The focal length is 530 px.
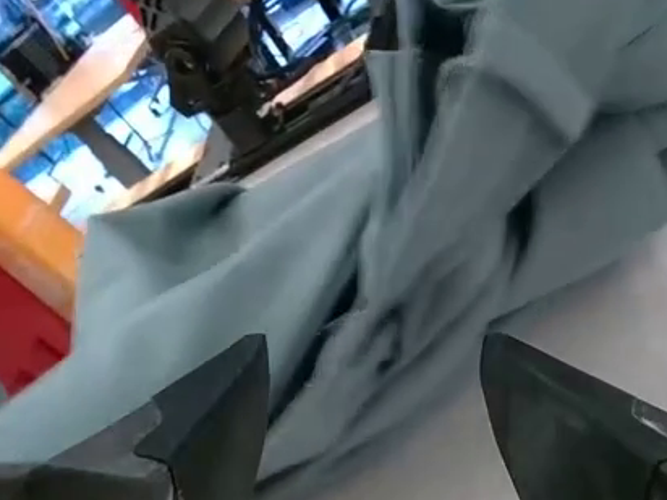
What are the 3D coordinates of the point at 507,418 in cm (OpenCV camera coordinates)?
(3.1, 3.0, 9.2)

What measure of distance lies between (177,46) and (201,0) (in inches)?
1.71

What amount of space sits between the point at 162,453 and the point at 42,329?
0.385 m

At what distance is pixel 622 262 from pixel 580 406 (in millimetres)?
200

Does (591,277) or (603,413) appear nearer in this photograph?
(603,413)

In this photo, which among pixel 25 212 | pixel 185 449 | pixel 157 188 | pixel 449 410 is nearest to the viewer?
pixel 185 449

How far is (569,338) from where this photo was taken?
0.232m

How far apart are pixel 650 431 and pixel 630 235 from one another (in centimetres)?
15.8

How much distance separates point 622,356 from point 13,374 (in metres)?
0.362

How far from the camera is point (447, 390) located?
24.9cm

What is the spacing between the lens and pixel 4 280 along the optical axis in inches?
14.51

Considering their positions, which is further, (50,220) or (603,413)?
(50,220)

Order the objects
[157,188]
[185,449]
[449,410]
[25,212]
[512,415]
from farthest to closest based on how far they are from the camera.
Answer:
[157,188], [25,212], [449,410], [512,415], [185,449]

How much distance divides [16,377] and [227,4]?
341mm

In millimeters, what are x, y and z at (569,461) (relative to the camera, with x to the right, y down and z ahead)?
(33, 30, 73)

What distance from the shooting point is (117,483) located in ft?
0.152

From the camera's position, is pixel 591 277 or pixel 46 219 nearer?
pixel 591 277

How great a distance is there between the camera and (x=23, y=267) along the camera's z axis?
1.357 ft

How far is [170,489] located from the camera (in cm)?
5.7

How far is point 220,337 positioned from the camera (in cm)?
21.8

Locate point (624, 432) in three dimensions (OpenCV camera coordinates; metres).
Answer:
(0.036, 0.023, 0.064)

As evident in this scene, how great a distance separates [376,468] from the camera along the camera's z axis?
241 millimetres

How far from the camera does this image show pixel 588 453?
6.9 centimetres
